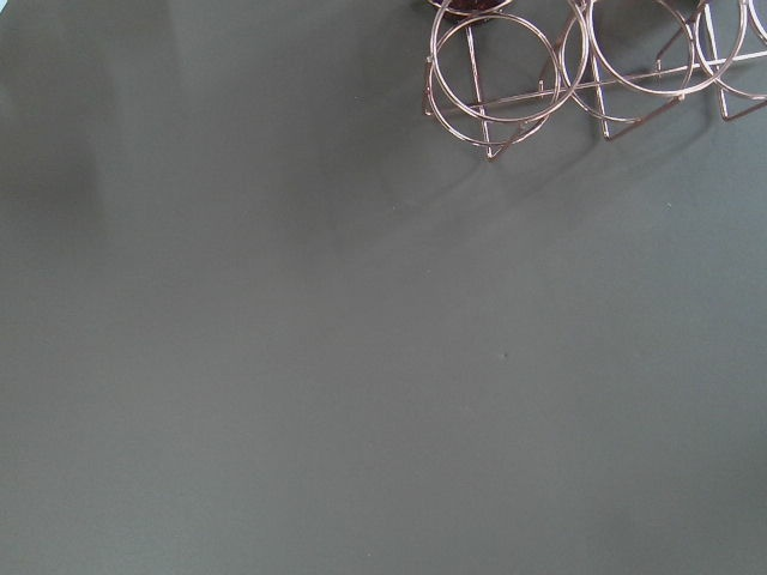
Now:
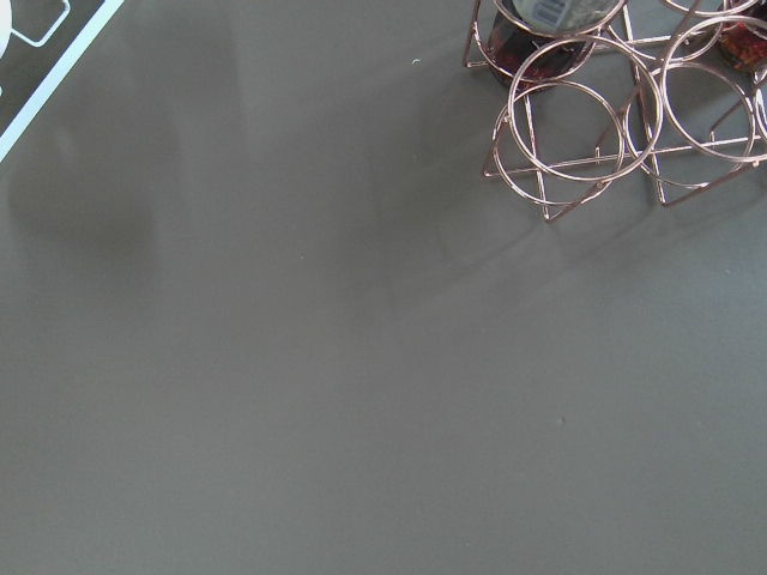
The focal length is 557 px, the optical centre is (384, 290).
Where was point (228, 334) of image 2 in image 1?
[180, 285]
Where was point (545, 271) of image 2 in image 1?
[489, 210]
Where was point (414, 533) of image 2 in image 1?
[368, 464]
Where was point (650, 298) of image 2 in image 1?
[592, 233]
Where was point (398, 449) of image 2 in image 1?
[350, 388]
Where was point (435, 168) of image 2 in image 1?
[377, 108]
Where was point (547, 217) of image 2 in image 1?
[489, 155]
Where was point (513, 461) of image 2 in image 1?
[460, 395]
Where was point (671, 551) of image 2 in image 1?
[610, 472]
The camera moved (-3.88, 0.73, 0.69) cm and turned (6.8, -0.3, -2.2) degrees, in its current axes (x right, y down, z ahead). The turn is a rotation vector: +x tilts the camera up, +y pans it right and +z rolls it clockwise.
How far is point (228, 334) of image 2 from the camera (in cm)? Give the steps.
In image 1: (180, 285)
Lens distortion: small
Corrected for the turn = (180, 285) rotated by (-6.8, 0.3, 2.2) degrees = (181, 343)
Parallax in x = 181 - 228 = -47 px
Pixels from centre = 181 - 384 = -203 px
Depth = (focal length * move right - pixels from centre * move ahead) / parallax = (557 * (-3.88) - (-203) * 0.69) / (-47) = (-2161.16 - (-140.07)) / (-47) = -2021.09 / (-47) = 43.0 cm
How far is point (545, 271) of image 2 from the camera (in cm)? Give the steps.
In image 1: (489, 210)
Lens distortion: small
Corrected for the turn = (489, 210) rotated by (-6.8, 0.3, 2.2) degrees = (493, 281)
Parallax in x = 493 - 545 = -52 px
Pixels from centre = 493 - 384 = 109 px
Depth = (focal length * move right - pixels from centre * move ahead) / parallax = (557 * (-3.88) - 109 * 0.69) / (-52) = (-2161.16 - 75.21) / (-52) = -2236.37 / (-52) = 43.0 cm
